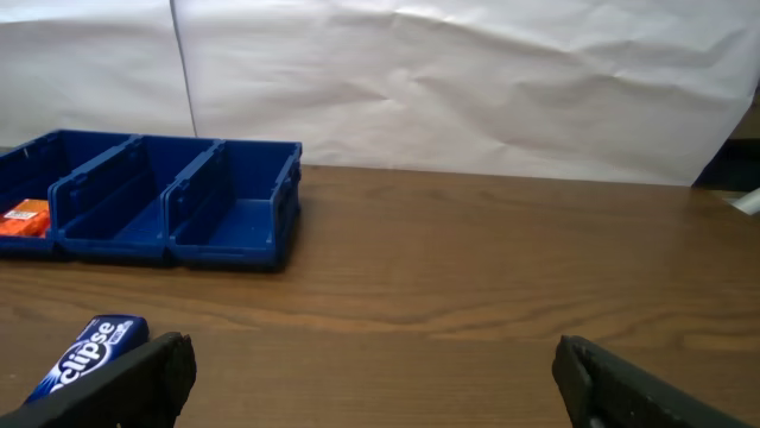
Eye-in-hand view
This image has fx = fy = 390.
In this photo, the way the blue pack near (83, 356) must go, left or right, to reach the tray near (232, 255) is right.
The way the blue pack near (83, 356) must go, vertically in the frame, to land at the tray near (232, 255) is up.
